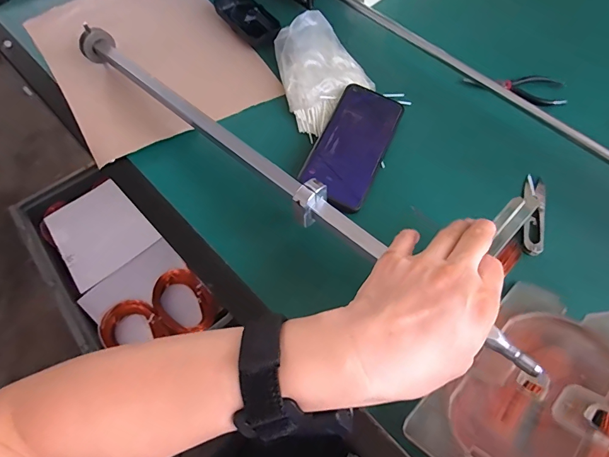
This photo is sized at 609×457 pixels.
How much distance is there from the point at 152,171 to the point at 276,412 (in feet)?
1.11

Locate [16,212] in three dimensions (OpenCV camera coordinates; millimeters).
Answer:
(-754, -41, 1029)

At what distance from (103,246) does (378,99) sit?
0.82 meters

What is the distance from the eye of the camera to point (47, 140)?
4.846 ft

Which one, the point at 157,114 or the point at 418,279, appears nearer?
the point at 418,279

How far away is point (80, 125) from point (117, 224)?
58.7cm

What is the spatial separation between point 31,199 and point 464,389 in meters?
1.15

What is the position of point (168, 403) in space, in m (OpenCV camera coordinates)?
(-0.071, 0.091, 0.202)

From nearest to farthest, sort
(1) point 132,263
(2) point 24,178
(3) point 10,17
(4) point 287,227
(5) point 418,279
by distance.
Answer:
(5) point 418,279
(4) point 287,227
(3) point 10,17
(1) point 132,263
(2) point 24,178

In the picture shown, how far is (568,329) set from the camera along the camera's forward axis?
0.33 m

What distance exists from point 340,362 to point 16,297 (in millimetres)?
1375

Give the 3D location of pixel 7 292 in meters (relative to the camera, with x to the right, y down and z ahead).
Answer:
(-0.927, 0.201, 1.225)

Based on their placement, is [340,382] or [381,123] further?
[381,123]

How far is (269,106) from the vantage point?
0.50m

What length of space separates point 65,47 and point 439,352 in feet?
2.07

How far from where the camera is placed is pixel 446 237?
0.26 m

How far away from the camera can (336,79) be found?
489 mm

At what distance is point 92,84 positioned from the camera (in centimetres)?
53.3

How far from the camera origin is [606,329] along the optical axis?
320 mm

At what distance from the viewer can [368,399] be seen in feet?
0.66

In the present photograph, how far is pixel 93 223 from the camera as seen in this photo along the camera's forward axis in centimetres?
103.2

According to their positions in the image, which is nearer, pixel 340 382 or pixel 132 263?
pixel 340 382

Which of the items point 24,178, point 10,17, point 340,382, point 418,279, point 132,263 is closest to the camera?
point 340,382
